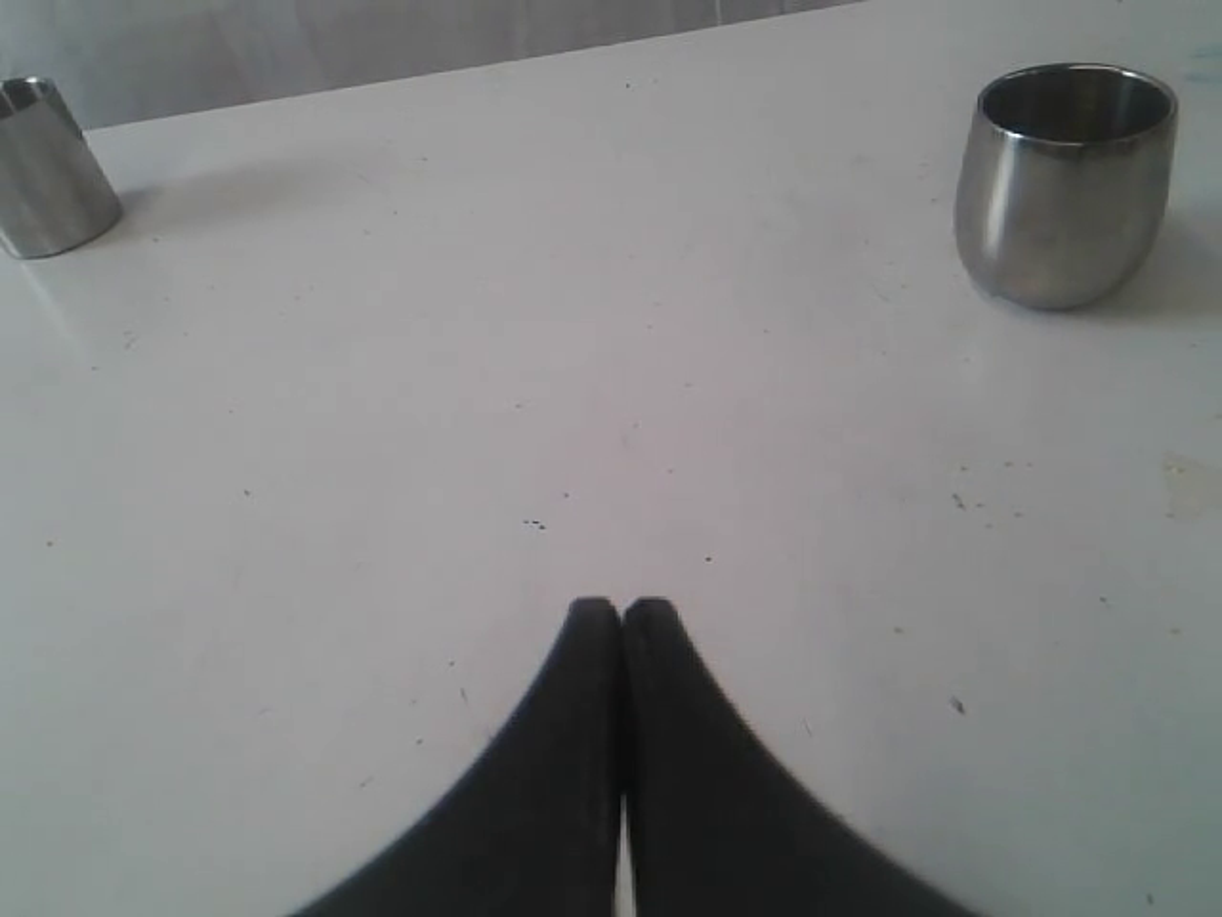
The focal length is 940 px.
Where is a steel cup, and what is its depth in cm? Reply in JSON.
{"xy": [1060, 182], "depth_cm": 33.4}
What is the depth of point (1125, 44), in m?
0.555
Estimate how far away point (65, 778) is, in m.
0.266
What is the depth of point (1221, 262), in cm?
38.5
